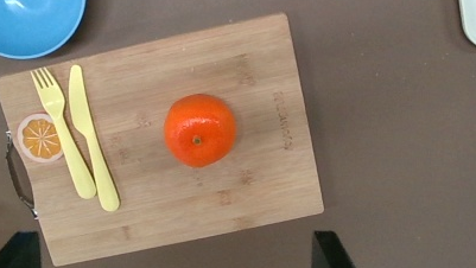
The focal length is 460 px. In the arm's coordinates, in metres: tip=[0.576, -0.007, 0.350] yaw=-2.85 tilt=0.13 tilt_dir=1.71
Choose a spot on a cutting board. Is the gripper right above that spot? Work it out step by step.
Cutting board: at (265, 184)
Going straight down, the gripper lands at: (203, 58)
Error right in the image ~ 0.068 m
Error up in the image ~ -0.148 m
Image right, in the arm's axes = (cos(yaw), sin(yaw)) = (cos(-2.85), sin(-2.85)) = (-0.958, -0.287)
Image up, in the arm's axes = (-sin(yaw), cos(yaw)) = (0.287, -0.958)
Move = error right * image right + error up * image up = 0.068 * (-0.958, -0.287) + (-0.148) * (0.287, -0.958) = (-0.108, 0.122) m
Target = tip + move = (0.576, -0.007) + (-0.108, 0.122) = (0.468, 0.115) m
Length of the move = sqrt((-0.108)**2 + 0.122**2) = 0.163 m
Lined up (within 0.02 m)? 0.163 >= 0.02, so no
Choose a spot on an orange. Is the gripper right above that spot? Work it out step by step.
Orange: at (198, 127)
Going straight down, the gripper lands at: (203, 58)
Error right in the image ~ -0.004 m
Error up in the image ~ -0.058 m
Image right, in the arm's axes = (cos(yaw), sin(yaw)) = (cos(-2.85), sin(-2.85)) = (-0.958, -0.287)
Image up, in the arm's axes = (-sin(yaw), cos(yaw)) = (0.287, -0.958)
Move = error right * image right + error up * image up = -0.004 * (-0.958, -0.287) + (-0.058) * (0.287, -0.958) = (-0.013, 0.057) m
Target = tip + move = (0.576, -0.007) + (-0.013, 0.057) = (0.563, 0.050) m
Length of the move = sqrt((-0.013)**2 + 0.057**2) = 0.058 m
Lined up (within 0.02 m)? 0.058 >= 0.02, so no
